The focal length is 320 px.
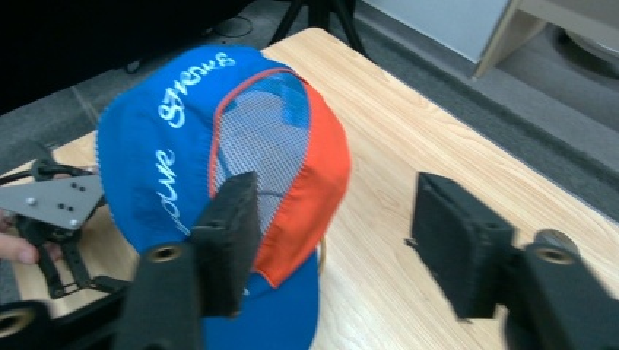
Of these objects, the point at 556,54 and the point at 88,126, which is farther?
the point at 556,54

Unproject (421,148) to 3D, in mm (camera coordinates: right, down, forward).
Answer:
(165, -39, 466)

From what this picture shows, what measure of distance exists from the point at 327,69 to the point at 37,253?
0.477 metres

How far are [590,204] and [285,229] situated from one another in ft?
4.459

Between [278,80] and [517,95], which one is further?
[517,95]

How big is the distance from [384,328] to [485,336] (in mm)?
104

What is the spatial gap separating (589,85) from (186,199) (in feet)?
6.231

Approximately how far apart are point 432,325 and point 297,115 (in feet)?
0.920

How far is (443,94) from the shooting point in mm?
1416

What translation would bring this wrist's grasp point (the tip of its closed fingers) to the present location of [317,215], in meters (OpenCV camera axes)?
(-0.004, 0.017, 0.073)

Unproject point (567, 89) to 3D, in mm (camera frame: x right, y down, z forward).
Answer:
(1168, -385, 1424)

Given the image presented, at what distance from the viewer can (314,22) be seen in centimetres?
156.2

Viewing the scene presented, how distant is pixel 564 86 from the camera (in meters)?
1.432

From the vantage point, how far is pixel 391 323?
333 mm

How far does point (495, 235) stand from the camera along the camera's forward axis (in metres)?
0.066

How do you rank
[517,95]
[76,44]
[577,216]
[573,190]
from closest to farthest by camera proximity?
1. [577,216]
2. [573,190]
3. [76,44]
4. [517,95]

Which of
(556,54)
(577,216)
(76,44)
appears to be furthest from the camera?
(556,54)

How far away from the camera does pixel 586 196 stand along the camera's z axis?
3.682 feet

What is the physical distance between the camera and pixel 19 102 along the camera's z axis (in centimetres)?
128.4

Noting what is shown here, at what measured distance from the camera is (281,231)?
0.606ft

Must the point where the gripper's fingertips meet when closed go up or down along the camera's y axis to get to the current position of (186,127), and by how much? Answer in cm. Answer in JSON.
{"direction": "up", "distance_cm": 3.0}

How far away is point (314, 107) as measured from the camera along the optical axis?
19.0 centimetres

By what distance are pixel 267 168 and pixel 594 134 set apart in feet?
5.323

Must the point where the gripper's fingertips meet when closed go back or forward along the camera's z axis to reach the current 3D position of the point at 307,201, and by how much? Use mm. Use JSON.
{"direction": "forward", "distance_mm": 70}

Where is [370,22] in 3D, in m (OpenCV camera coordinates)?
(0.332, -0.829, 1.720)

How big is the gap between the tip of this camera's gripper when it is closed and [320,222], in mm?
78
